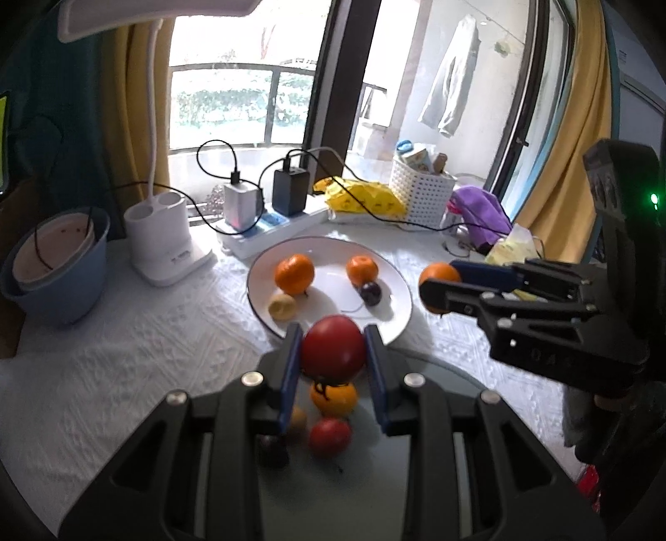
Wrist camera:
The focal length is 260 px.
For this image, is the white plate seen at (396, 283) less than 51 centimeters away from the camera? Yep
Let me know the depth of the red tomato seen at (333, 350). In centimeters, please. 10.3 centimeters
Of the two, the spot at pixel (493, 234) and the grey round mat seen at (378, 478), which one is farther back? The spot at pixel (493, 234)
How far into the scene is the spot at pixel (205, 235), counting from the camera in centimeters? 33.1 centimeters
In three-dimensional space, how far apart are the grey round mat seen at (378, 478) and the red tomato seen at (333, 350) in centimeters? 13.3 centimeters
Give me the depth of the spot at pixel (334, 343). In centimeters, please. 10.5 centimeters
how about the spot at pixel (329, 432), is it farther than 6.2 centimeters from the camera Yep
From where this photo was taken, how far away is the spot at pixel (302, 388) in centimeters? 19.6 centimeters
